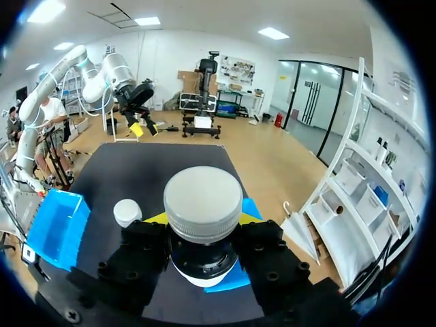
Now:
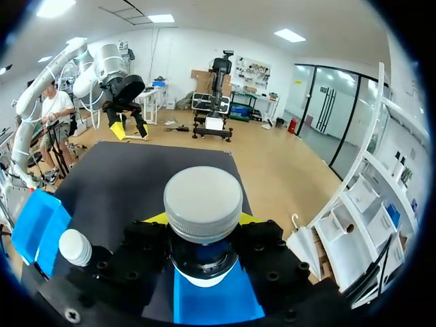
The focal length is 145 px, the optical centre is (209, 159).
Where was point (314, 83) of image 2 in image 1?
[298, 78]
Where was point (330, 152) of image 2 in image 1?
[316, 143]
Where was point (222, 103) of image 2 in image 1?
[209, 102]
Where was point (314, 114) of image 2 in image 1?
[299, 107]
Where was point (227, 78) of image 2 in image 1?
[213, 77]
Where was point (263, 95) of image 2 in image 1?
[249, 91]
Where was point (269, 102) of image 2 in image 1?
[255, 98]
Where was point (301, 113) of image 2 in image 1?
[286, 107]
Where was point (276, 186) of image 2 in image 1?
[266, 177]
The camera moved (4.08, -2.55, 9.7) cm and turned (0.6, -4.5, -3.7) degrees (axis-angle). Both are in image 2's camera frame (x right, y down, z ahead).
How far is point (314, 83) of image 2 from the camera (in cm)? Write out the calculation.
Match in image 1: (298, 78)
Lens distortion: too large to triangulate
Depth by eye ≈ 274.0 cm
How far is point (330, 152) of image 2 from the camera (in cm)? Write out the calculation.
Match in image 1: (316, 143)
Lens distortion: too large to triangulate
Depth by eye ≈ 246.9 cm
